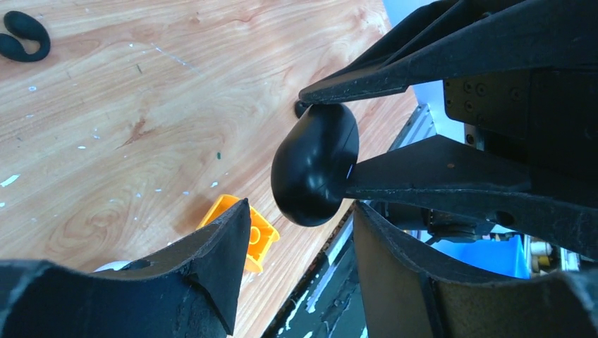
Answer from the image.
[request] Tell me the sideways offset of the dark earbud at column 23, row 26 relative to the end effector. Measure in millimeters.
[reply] 154mm to the left to line up with the dark earbud at column 23, row 26.
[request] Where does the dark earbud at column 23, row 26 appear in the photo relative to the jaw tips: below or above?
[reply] The dark earbud at column 23, row 26 appears above the jaw tips in the photo.
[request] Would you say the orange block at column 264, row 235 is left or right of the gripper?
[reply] Going by the photo, left.
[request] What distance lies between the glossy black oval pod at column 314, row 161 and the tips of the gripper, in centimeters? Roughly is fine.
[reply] 4cm from the fingertips.
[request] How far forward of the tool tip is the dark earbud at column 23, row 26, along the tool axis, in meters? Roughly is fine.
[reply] 0.09m along the approach axis.
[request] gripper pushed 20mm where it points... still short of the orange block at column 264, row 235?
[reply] Yes.
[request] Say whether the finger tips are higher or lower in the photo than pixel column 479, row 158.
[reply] In the photo, the finger tips appear lower than pixel column 479, row 158.
